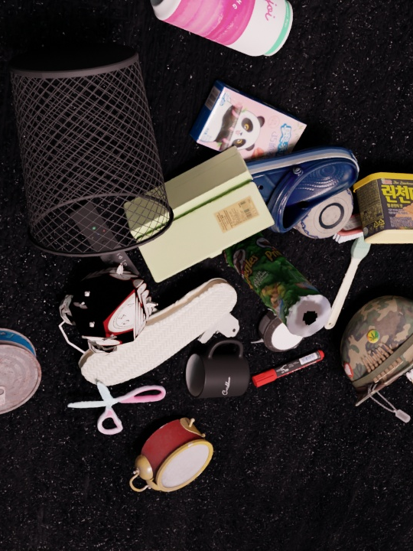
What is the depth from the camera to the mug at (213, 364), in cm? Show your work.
Opposite edges: (185, 372), (250, 372)
Real span across the view ≈ 11.2 cm
Apparent span = 250 - 185 = 65 px
Focal length ≈ 700 px
Distance = focal length × real span / apparent span = 700 × 11.2 / 65 = 120.6 cm
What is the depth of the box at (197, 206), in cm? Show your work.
Opposite edges: (138, 248), (256, 185)
Real span across the view ≈ 18.6 cm
Apparent span = √((256 - 138)² + (248 - 185)²) = 134 px
Distance = focal length × real span / apparent span = 700 × 18.6 / 134 = 97.2 cm
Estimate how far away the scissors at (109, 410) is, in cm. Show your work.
Opposite edges: (99, 431), (158, 385)
Real span across the view ≈ 12.7 cm
Apparent span = √((158 - 99)² + (431 - 385)²) = 75 px
Distance = focal length × real span / apparent span = 700 × 12.7 / 75 = 118.5 cm
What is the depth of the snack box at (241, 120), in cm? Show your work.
Opposite edges: (201, 107), (290, 152)
Real span across the view ≈ 14.3 cm
Apparent span = √((290 - 201)² + (152 - 107)²) = 100 px
Distance = focal length × real span / apparent span = 700 × 14.3 / 100 = 100.1 cm
